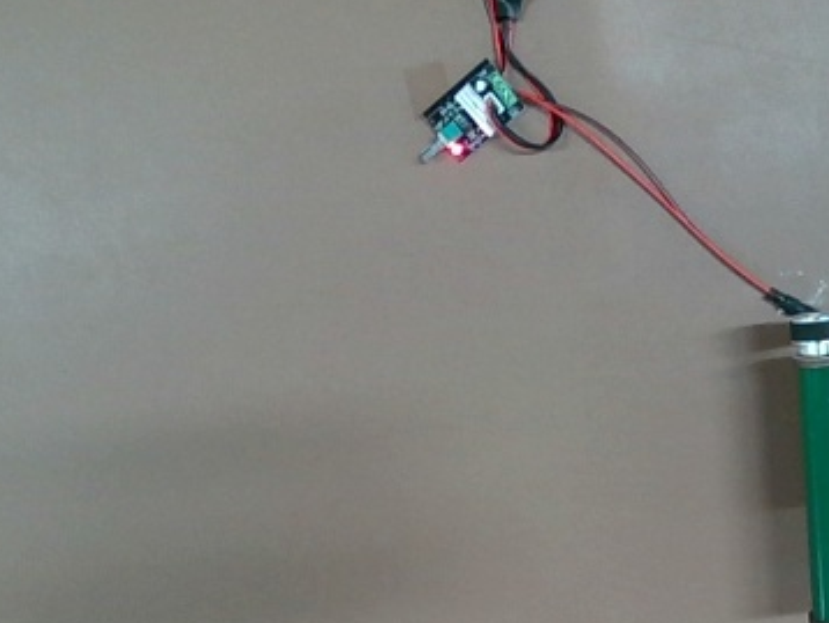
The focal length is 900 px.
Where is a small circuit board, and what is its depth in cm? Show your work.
Position in the image: (468, 114)
Edge pixels: (421, 156), (505, 83)
Size in pixels = √((505 - 421)² + (156 - 83)²) = 111 px
Actual size ≈ 6.3 cm
Distance from the camera = focal length × actual size / size in pixels = 900 × 6.3 / 111 = 51.1 cm
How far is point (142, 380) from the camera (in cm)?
55.7
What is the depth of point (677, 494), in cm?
56.4
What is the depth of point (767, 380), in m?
0.55
